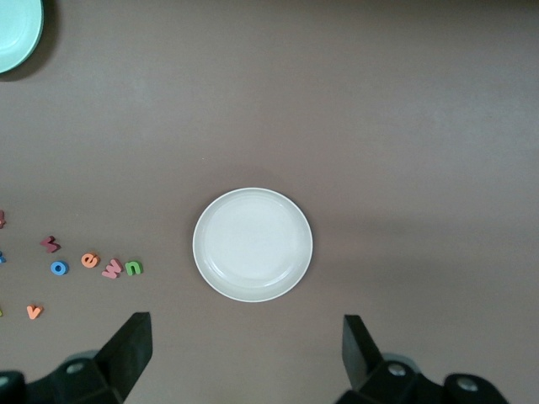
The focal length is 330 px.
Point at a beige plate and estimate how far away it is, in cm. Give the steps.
Pixel: (253, 245)
Edge pixels: (192, 245), (312, 245)
Span in pixels = 312 - 192 = 120 px
Physical span ≈ 20.1 cm
Depth = focal length · physical span / span in pixels = 330 · 20.1 / 120 = 55.3 cm
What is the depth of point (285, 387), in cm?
61.7
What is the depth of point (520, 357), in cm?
60.7
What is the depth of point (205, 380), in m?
0.61
